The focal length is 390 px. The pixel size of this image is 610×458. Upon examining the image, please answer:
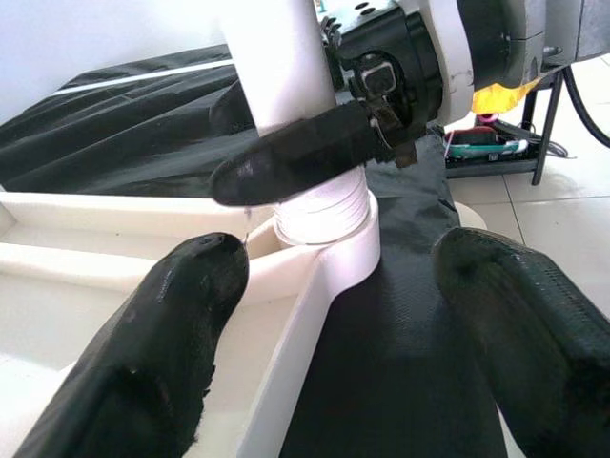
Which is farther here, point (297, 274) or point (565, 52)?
point (297, 274)

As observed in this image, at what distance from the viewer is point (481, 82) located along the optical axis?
0.505 feet

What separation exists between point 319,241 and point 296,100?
7.5cm

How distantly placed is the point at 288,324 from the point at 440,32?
0.127m

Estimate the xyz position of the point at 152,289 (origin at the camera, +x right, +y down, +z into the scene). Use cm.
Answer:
(-2.8, 1.1, 6.8)

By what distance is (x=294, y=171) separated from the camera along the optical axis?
5.63 inches

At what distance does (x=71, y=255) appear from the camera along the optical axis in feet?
0.839

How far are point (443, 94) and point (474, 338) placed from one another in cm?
10.4

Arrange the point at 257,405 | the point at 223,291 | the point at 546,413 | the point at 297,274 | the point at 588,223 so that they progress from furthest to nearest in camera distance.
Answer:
the point at 588,223 > the point at 297,274 > the point at 257,405 > the point at 223,291 > the point at 546,413

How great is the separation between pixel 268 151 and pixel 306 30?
4.7 cm

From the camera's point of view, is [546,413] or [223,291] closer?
[546,413]

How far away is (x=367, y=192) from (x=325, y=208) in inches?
1.26

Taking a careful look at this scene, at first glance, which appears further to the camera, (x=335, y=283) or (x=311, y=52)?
(x=335, y=283)

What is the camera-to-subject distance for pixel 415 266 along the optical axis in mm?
220

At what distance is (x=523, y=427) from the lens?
2.67 inches

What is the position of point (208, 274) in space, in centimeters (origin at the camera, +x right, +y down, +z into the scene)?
(-2.1, 0.9, 7.9)

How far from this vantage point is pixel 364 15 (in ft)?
0.476

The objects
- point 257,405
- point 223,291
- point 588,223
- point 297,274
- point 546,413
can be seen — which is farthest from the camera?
point 588,223

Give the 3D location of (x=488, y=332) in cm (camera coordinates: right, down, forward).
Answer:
(3.5, 2.0, 7.6)

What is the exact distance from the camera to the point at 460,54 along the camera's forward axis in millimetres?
139

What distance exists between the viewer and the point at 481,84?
155mm

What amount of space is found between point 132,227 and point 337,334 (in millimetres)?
189

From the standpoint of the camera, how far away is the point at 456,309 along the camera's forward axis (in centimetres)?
9.0
